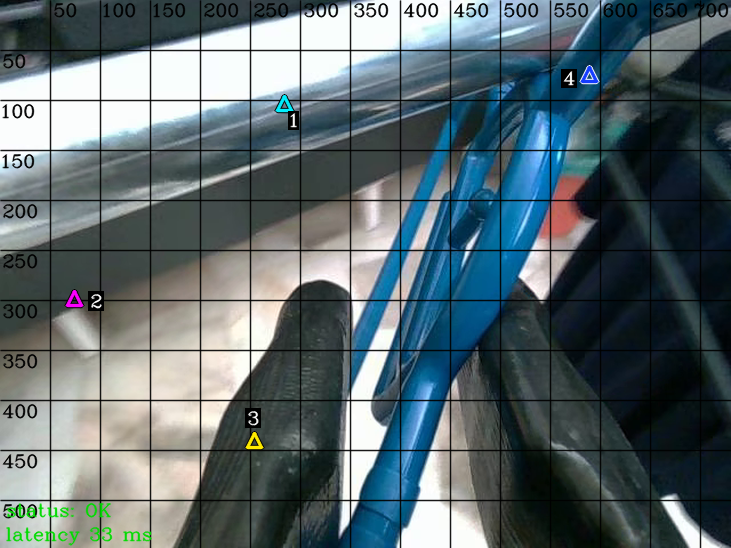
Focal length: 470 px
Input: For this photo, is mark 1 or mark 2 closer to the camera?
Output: mark 1
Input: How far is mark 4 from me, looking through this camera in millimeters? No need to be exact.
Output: 69
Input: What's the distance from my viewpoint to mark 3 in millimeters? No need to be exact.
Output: 57
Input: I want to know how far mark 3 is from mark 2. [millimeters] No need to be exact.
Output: 893
